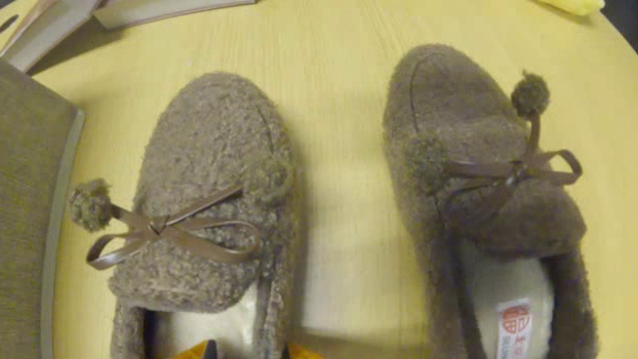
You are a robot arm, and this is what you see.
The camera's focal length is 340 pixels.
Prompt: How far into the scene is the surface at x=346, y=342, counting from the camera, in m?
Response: About 0.160 m.

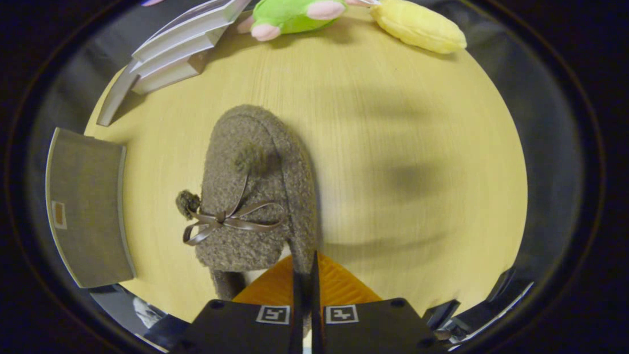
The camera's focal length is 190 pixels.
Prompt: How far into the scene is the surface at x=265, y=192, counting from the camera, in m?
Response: About 0.118 m.

